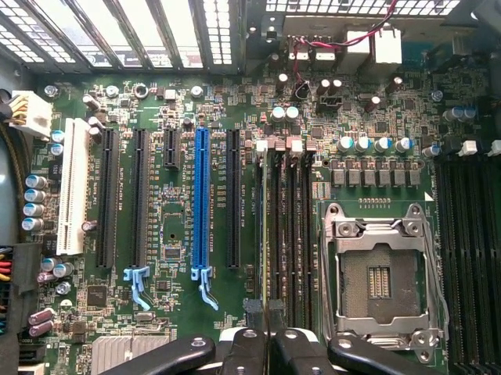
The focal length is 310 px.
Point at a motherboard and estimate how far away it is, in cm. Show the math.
Pixel: (202, 197)
Endpoints: (30, 222), (439, 219)
Size in pixels = sqrt((439 - 30)^2 + (222 - 219)^2) = 409 px
Physical size: about 27.1 cm
Depth = focal length * physical size / size in pixels = 310 * 27.1 / 409 = 20.5 cm
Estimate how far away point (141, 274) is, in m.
0.190
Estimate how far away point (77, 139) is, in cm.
19.6
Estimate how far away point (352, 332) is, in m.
0.194
